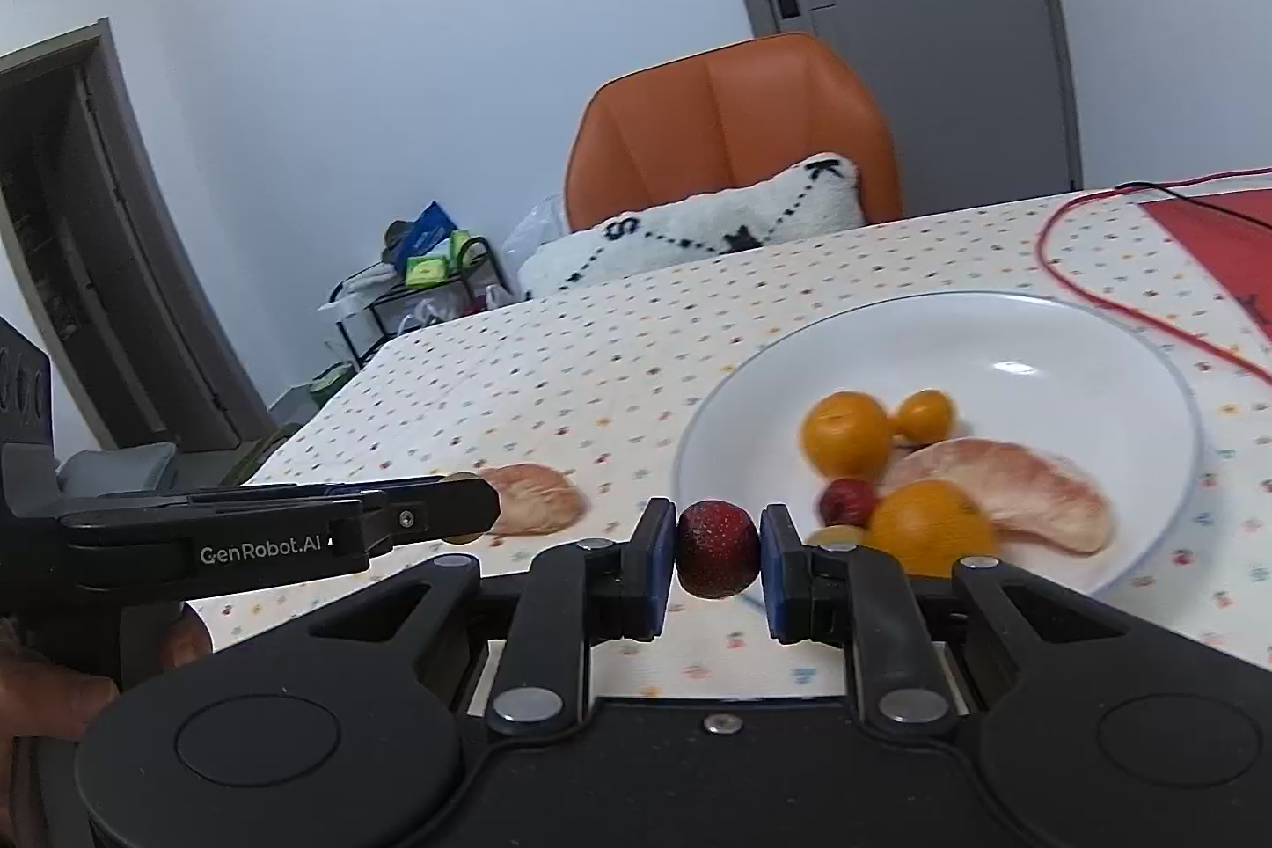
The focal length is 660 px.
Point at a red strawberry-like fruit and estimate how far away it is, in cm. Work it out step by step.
Location: (715, 538)
Edges: (718, 501), (718, 598)
Apparent span = 598 - 501 = 97 px
Actual span ≈ 2.0 cm
Distance from the camera = focal length × actual span / apparent span = 660 × 2.0 / 97 = 13.6 cm
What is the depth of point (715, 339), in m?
0.434
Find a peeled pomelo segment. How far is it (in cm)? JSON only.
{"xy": [1028, 491], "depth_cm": 21.1}
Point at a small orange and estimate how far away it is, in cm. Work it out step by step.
Location: (847, 435)
Edges: (801, 432), (892, 438)
Apparent span = √((892 - 801)² + (438 - 432)²) = 91 px
Actual span ≈ 3.7 cm
Distance from the camera = focal length × actual span / apparent span = 660 × 3.7 / 91 = 26.8 cm
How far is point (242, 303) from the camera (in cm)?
233.0
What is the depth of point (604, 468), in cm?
33.9
